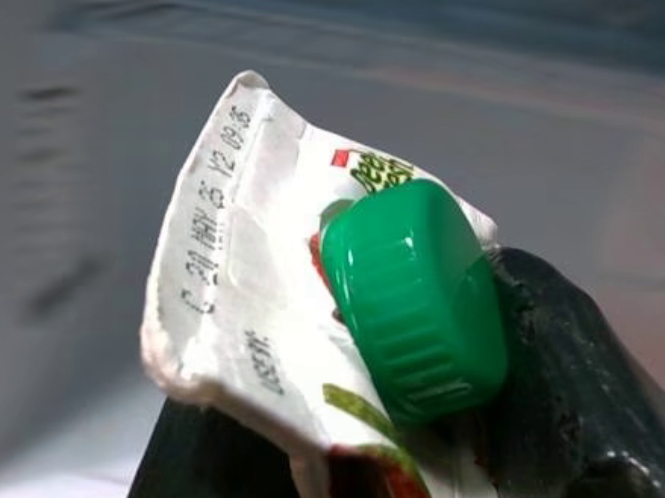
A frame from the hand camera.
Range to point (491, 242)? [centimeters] 8.7 cm
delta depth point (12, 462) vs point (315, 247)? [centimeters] 20.6 cm
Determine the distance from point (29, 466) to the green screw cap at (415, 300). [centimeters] 27.6 cm
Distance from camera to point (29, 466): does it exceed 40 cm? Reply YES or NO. NO
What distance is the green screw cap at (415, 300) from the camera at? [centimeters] 6.6 cm
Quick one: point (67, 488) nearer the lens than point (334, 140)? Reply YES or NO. NO
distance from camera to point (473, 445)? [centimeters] 7.6 cm
